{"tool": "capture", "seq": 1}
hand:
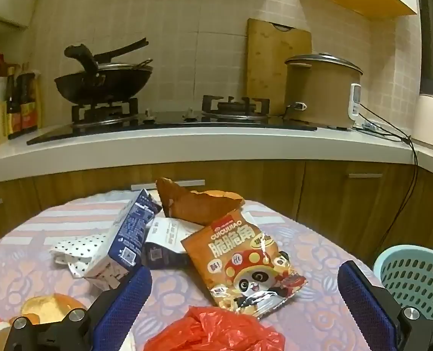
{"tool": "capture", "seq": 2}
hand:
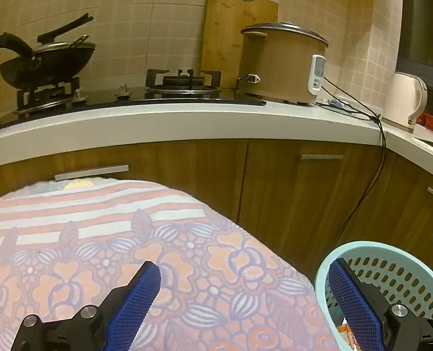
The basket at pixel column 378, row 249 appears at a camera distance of 32.8cm.
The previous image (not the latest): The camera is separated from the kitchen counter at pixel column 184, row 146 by 41.3cm.
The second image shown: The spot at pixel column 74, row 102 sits 41.1cm from the camera.
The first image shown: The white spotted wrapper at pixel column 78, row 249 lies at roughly 22.8cm from the camera.
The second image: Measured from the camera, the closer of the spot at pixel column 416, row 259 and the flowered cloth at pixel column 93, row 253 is the flowered cloth at pixel column 93, row 253.
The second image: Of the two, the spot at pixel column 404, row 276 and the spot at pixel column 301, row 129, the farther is the spot at pixel column 301, row 129.
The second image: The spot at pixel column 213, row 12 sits 76.2cm from the camera.
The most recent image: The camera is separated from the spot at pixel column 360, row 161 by 57.2cm.
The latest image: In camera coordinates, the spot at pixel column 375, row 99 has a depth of 96.7cm.
